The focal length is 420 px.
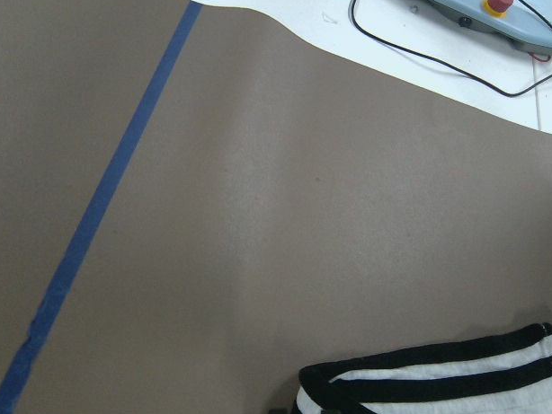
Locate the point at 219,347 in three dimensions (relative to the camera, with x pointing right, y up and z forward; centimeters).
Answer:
(-3.0, -7.5, 22.1)

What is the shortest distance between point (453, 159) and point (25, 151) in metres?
0.290

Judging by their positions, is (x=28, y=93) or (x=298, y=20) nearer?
(x=28, y=93)

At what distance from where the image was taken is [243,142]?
27.8 cm

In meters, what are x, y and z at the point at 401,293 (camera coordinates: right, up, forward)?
(0.078, -0.054, 0.260)

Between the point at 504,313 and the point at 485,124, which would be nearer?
the point at 504,313

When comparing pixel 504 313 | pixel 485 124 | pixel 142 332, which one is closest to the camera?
pixel 142 332

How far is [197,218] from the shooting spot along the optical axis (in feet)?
0.814

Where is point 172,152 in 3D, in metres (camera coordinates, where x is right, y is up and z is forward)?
(-0.065, 0.034, 0.262)

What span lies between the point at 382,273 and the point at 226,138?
0.437 feet

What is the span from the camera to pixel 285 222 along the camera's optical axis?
0.857 ft

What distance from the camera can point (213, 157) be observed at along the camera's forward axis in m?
0.268

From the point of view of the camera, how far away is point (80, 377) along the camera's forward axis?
0.655ft

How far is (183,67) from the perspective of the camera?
292 millimetres

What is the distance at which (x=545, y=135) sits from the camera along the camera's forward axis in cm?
35.3

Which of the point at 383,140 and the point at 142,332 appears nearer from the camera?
the point at 142,332

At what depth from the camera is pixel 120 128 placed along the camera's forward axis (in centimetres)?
26.0

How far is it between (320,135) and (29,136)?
18.3 centimetres

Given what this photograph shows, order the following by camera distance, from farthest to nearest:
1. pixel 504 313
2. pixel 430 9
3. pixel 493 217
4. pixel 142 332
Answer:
1. pixel 430 9
2. pixel 493 217
3. pixel 504 313
4. pixel 142 332

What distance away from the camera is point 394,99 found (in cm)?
32.9

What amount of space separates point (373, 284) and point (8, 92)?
25.1 cm

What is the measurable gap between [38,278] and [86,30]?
174 millimetres

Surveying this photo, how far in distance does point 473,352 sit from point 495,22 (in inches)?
18.31
